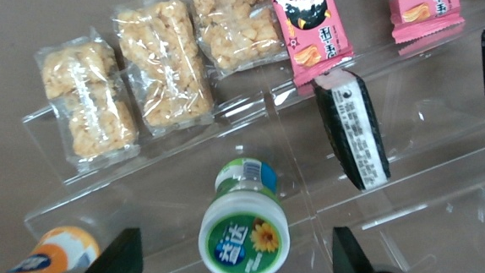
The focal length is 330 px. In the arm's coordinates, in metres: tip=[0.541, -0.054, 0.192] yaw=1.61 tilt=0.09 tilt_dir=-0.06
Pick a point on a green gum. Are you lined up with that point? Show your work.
Green gum: pixel (244, 230)
Spot straight below the gripper: (245, 190)
Error right in the image ≈ -0.001 m
Error up in the image ≈ -0.020 m
Image right, in the arm's axes = (cos(yaw), sin(yaw)) = (cos(1.61), sin(1.61)) = (-0.039, 0.999)
Image up, in the arm's axes = (-sin(yaw), cos(yaw)) = (-0.999, -0.039)
Move = error right × image right + error up × image up = -0.001 × (-0.039, 0.999) + (-0.020) × (-0.999, -0.039) = (0.020, 0.000) m
Target = tip + move = (0.541, -0.054) + (0.020, 0.000) = (0.561, -0.054) m
Distance to move = √(0.020² + 0.000²) = 0.02000 m
Lined up (within 0.02 m)? 0.02000 ≥ 0.02, so no
